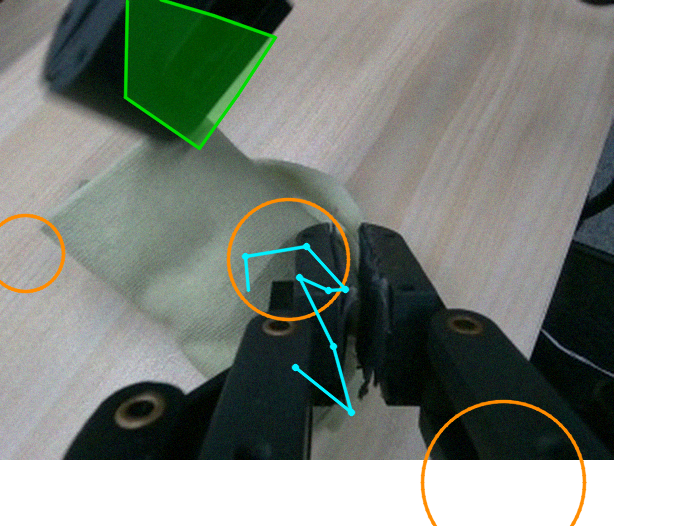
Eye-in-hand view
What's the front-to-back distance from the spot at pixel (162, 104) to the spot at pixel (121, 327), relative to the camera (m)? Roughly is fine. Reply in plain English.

About 0.05 metres.

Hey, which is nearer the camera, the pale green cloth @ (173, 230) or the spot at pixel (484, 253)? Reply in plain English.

Pretty sure it's the pale green cloth @ (173, 230).

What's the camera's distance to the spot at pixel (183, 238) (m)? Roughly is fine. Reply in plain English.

Estimated at 0.10 metres.

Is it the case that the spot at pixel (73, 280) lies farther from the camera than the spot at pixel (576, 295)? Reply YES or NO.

NO

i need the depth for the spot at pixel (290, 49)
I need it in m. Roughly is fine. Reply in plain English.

Maybe 0.17 metres.

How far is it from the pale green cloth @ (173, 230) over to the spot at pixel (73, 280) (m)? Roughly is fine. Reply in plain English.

Roughly 0.06 metres.

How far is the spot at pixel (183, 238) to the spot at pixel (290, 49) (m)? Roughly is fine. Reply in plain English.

About 0.11 metres, straight-line.

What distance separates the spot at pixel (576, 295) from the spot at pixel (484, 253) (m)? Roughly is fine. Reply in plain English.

Around 0.22 metres, point to point.

